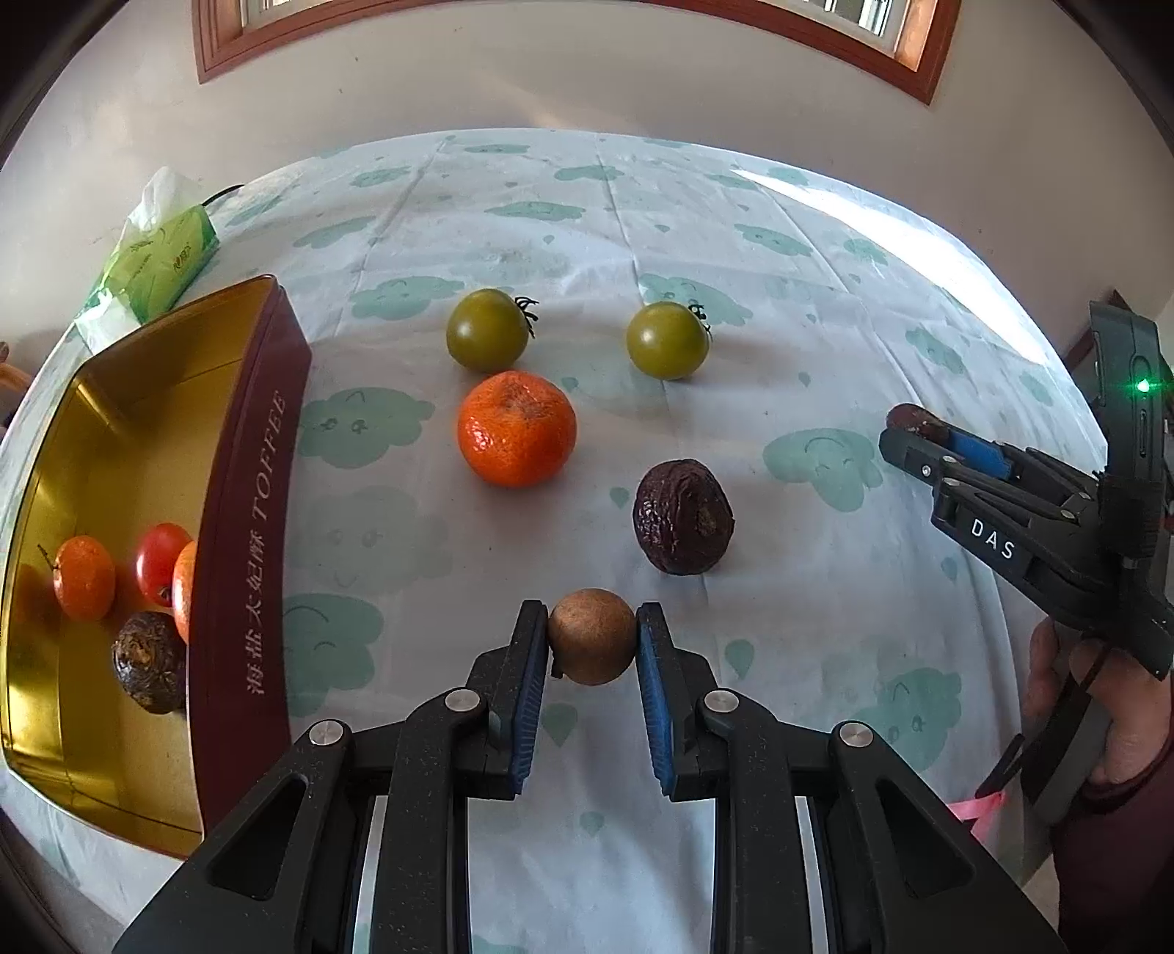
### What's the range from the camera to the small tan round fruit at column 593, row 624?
~4.1 in.

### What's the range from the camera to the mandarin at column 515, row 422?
~5.7 in.

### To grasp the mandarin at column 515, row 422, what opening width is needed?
~1.6 in.

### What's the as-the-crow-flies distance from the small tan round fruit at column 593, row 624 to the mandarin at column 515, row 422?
~2.8 in.

